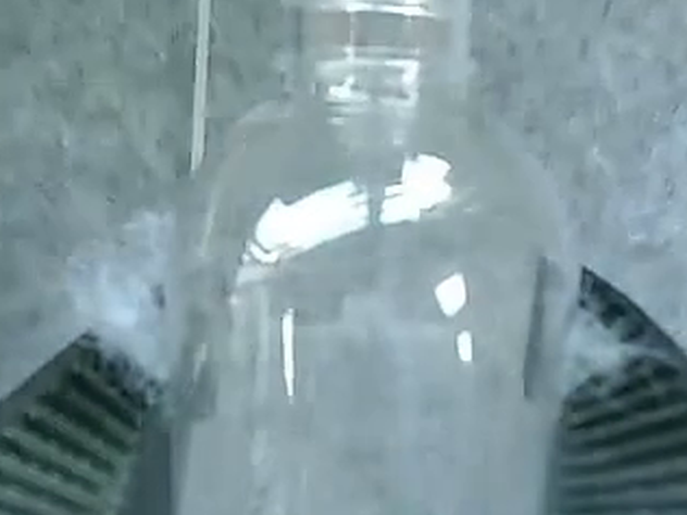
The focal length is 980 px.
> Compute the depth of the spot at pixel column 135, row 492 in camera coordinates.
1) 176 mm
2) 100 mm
2)
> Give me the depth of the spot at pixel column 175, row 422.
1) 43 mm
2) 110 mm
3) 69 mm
2)
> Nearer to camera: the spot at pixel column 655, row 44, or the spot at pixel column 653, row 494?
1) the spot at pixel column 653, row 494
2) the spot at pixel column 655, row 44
1)
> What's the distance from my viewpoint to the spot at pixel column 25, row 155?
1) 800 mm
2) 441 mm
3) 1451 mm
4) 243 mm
4)
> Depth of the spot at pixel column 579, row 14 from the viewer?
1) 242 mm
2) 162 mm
1)
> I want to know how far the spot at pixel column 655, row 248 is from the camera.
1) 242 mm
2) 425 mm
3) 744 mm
1)
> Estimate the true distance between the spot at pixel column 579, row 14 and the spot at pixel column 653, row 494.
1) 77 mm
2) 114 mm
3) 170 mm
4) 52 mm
3)
